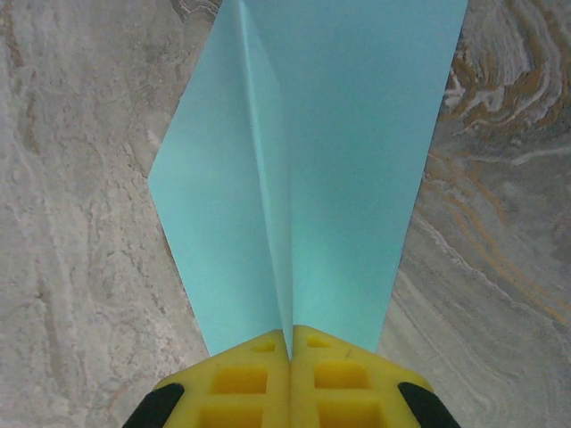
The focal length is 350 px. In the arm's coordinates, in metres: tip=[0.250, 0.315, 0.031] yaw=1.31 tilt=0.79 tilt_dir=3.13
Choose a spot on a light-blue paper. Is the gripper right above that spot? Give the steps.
Light-blue paper: pixel (339, 160)
Spot straight below the gripper: (302, 343)
Gap right in the picture ≈ 0.016 m
Gap up in the picture ≈ 0.058 m
Picture right, in the arm's axes = (cos(yaw), sin(yaw)) = (cos(1.31), sin(1.31)) = (0.258, 0.966)
Picture up, in the arm's axes = (-sin(yaw), cos(yaw)) = (-0.966, 0.258)
Move = gap right × picture right + gap up × picture up = 0.016 × (0.258, 0.966) + 0.058 × (-0.966, 0.258) = (-0.052, 0.030) m
Target = tip + move = (0.250, 0.315) + (-0.052, 0.030) = (0.198, 0.345) m
Distance to move = √((-0.052)² + 0.030²) = 0.060 m
Lined up (within 0.02 m)? 0.060 ≥ 0.02, so no
